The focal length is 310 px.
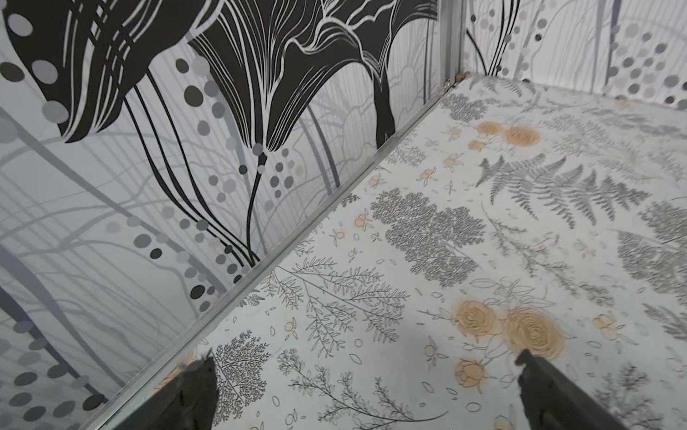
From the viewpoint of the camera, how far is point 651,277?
237 millimetres

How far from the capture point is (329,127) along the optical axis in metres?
0.389

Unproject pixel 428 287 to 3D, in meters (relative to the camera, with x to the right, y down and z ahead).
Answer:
(0.074, 0.057, 0.271)

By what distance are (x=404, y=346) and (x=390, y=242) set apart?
0.312 feet

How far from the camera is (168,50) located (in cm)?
24.2

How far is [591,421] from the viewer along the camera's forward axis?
6.6 centimetres

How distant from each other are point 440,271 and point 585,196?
0.550 feet

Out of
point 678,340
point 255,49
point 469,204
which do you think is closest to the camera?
point 678,340

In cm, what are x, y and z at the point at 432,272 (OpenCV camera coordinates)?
(8.0, 4.7, 27.9)

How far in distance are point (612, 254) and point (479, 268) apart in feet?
0.360

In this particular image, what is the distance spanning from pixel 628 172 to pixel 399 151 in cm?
24.5

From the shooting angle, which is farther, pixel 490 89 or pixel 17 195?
pixel 490 89

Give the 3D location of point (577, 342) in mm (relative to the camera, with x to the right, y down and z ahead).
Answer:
(167, 85, 221)

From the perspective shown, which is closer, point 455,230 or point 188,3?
point 188,3

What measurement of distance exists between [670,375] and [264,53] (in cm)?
39.0

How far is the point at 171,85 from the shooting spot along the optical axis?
253mm

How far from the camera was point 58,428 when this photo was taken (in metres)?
0.286

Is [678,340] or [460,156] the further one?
[460,156]

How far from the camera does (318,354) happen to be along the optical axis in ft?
0.835

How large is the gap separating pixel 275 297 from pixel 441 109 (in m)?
0.338

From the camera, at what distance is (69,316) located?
264 mm

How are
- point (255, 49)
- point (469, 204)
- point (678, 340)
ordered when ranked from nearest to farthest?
point (678, 340) → point (255, 49) → point (469, 204)

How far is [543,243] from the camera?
27.5cm
